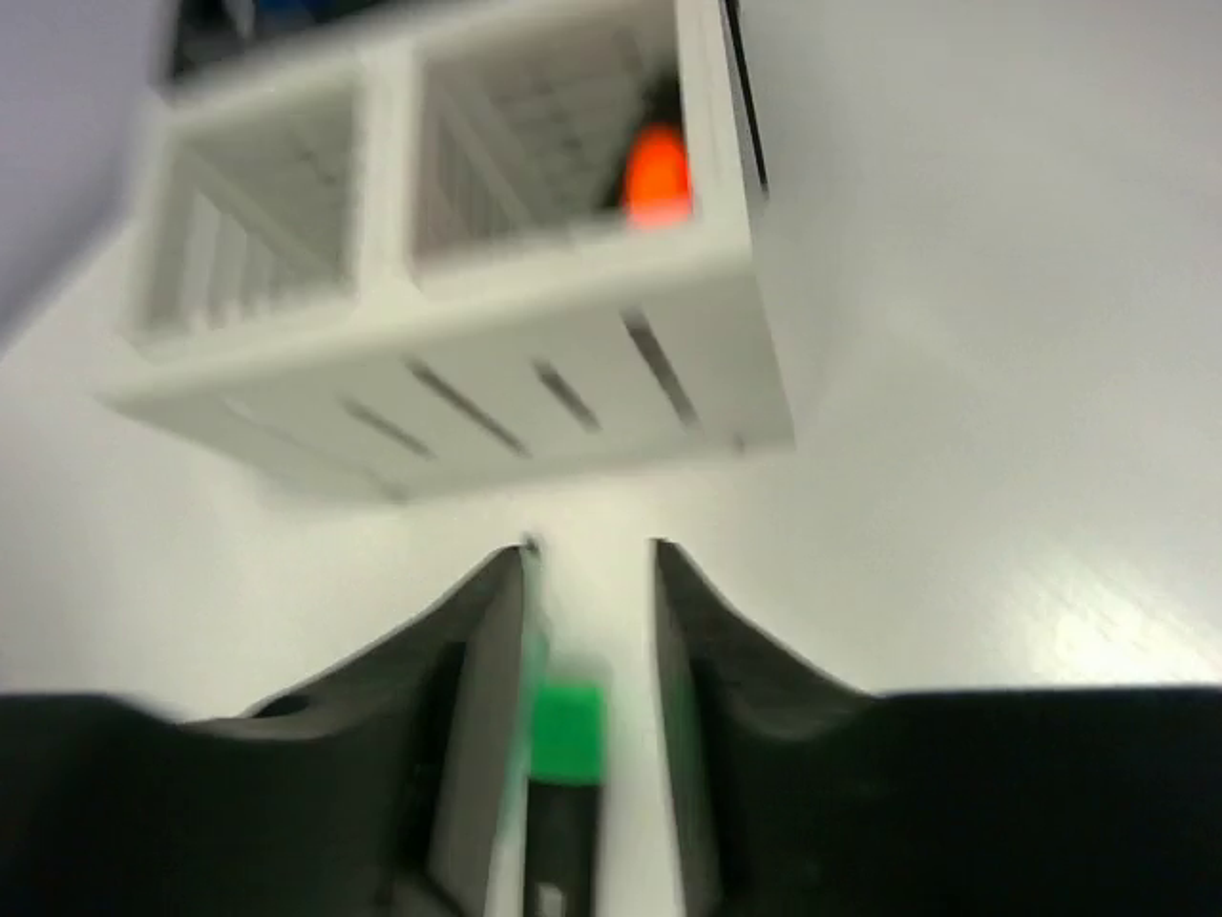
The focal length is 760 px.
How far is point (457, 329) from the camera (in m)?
0.187
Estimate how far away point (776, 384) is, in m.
0.221
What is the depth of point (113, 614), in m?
0.361
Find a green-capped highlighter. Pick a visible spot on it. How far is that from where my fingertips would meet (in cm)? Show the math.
Where the fingertips would meet: at (588, 562), depth ≈ 14.9 cm
Green-capped highlighter: at (566, 721), depth ≈ 26.5 cm
Forward = object depth - fingertip depth = 26.5 - 14.9 = 11.6 cm
Right of the fingertips ≈ -1.2 cm
Down from the fingertips ≈ 7.1 cm
Total distance = √(forward² + right² + down²) = √(11.6² + (-1.2)² + 7.1²) = 13.7 cm
